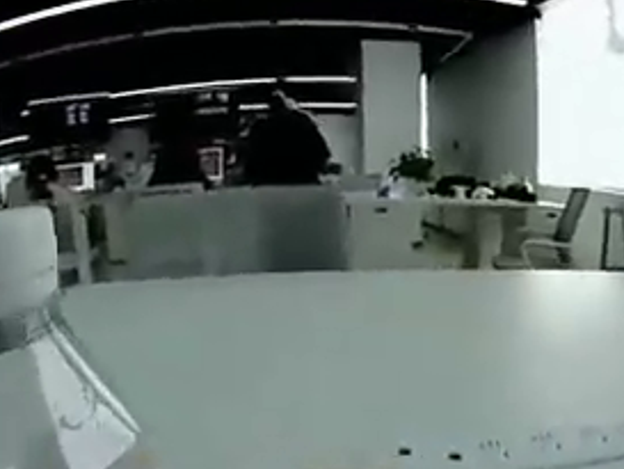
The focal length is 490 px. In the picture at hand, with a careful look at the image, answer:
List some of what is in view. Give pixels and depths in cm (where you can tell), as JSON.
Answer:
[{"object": "white power strip", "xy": [542, 449], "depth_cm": 27.8}, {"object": "white table", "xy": [337, 358], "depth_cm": 45.5}, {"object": "clear plastic bottle", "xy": [24, 433]}]

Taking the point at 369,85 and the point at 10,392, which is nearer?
the point at 10,392

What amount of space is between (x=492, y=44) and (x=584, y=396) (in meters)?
5.445

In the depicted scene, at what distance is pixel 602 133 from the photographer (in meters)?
3.244

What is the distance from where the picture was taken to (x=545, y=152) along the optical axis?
407.8cm

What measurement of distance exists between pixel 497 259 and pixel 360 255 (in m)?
1.040

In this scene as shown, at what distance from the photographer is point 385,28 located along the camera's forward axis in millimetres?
5497

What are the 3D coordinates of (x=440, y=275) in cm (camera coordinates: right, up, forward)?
(22.1, -6.7, 81.6)

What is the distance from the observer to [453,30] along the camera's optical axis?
17.502ft

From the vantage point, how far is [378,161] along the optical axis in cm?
577.2

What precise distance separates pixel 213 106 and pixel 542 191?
2937mm

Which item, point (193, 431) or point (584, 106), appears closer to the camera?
point (193, 431)

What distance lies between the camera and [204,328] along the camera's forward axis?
1.835 feet

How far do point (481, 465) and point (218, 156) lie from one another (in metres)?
3.094

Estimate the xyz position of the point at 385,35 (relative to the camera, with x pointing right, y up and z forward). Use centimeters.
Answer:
(87.4, 253.5, 568.5)

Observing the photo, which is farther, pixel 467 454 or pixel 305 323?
pixel 305 323

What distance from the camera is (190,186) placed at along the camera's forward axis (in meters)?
2.273

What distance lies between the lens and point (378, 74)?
18.591 ft
